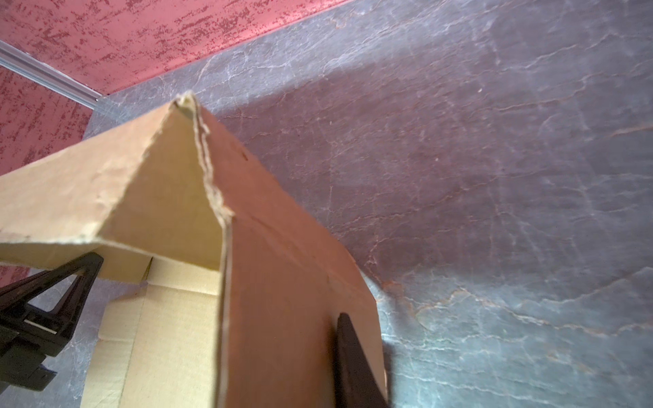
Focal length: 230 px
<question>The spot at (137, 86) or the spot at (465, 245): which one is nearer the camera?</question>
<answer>spot at (465, 245)</answer>
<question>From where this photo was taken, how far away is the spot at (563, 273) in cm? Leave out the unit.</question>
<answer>13.7</answer>
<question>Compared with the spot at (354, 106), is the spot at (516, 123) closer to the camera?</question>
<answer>yes</answer>
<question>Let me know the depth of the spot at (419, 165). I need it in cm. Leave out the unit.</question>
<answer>19.1</answer>
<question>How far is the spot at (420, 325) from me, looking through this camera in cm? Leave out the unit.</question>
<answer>16.2</answer>
